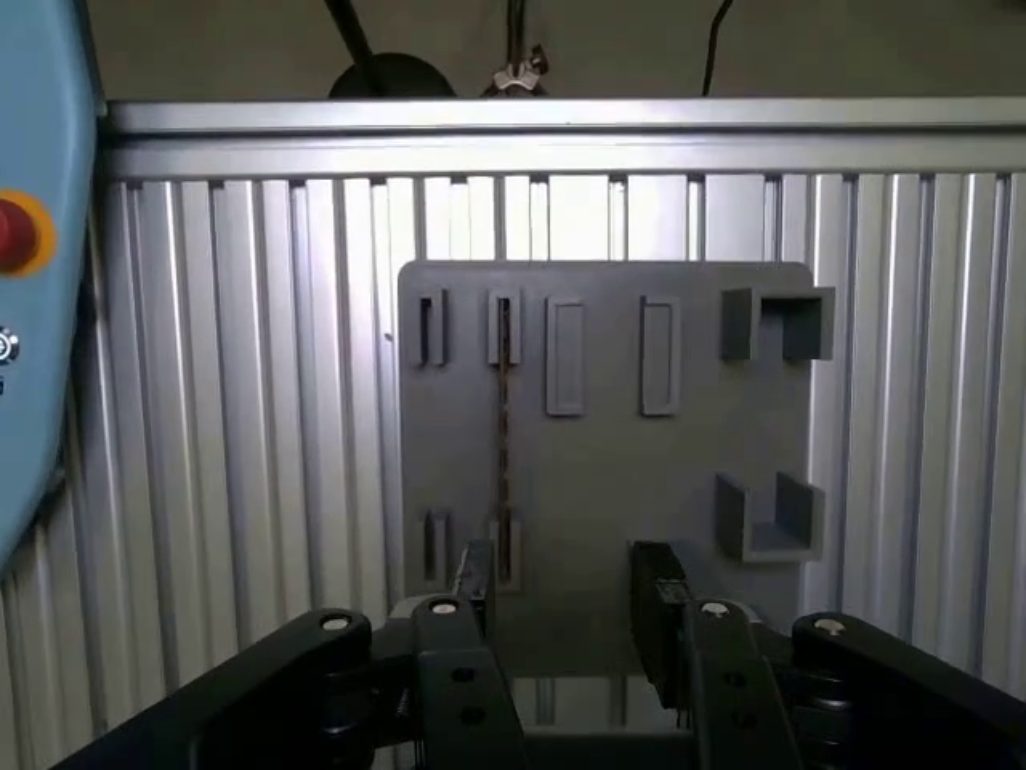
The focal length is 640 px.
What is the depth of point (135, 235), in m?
0.313
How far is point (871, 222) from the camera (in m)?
0.320
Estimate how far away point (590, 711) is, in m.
0.343
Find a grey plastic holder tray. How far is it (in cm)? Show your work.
Location: (661, 372)
Endpoints: (616, 263), (616, 671)
Apparent size = 671 − 263 = 408 px
Actual size ≈ 21.3 cm
Distance from the camera = focal length × actual size ÷ apparent size = 640 × 21.3 ÷ 408 = 33.4 cm
